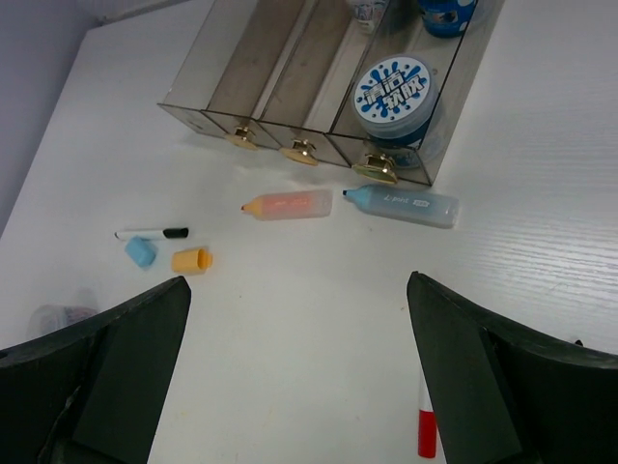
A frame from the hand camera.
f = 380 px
Would it be a mistake to say the blue cap located at (140, 250) is farther from the camera than the blue marker located at (426, 208)?
no
If the blue marker located at (426, 208) and the orange marker located at (314, 203) were both pushed leftward across the camera's view, which of the orange marker located at (314, 203) or the blue marker located at (426, 208) would be in the lead?
the orange marker
Scanning the photo from right to left, which object comes up first: the orange marker located at (314, 203) or the blue marker located at (426, 208)?
the blue marker
